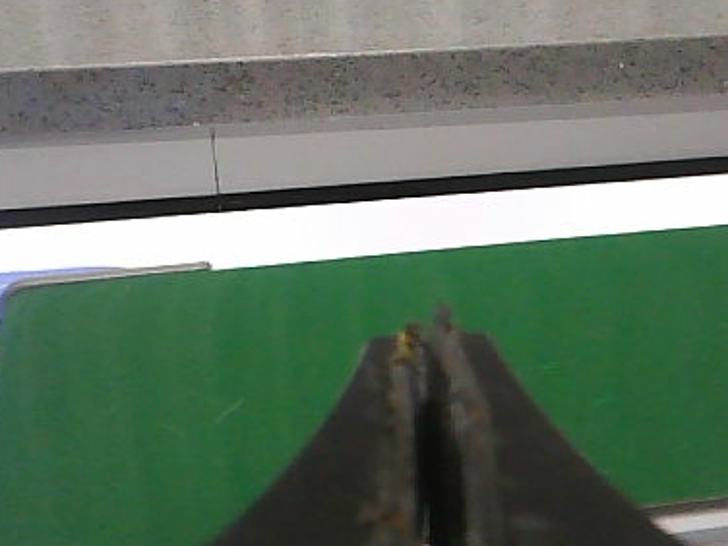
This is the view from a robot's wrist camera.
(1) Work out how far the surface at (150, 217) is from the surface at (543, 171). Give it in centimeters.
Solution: 24 cm
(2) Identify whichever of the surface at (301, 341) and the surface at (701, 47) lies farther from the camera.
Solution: the surface at (701, 47)
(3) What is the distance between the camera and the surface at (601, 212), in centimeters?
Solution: 55 cm
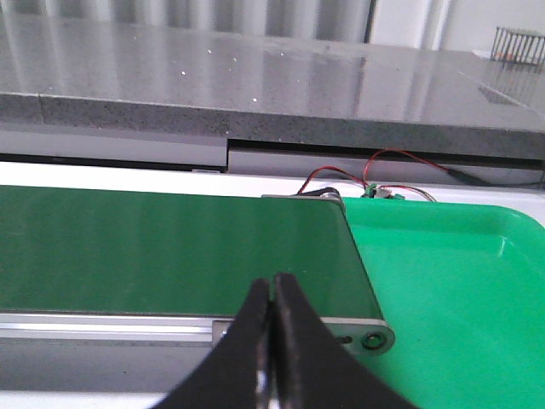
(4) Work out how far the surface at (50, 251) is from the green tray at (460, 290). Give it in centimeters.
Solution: 34 cm
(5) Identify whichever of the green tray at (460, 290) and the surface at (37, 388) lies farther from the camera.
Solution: the green tray at (460, 290)
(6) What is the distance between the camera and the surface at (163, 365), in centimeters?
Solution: 28 cm
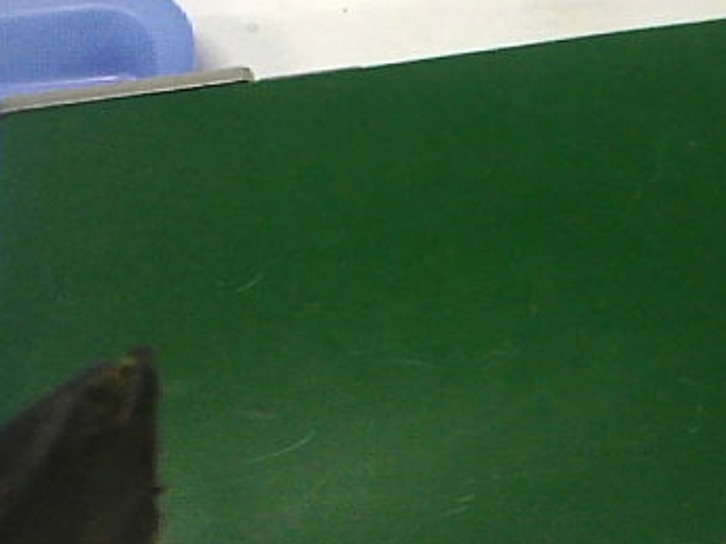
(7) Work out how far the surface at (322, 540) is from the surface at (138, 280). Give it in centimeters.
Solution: 8 cm
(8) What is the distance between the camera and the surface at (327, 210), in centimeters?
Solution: 28 cm
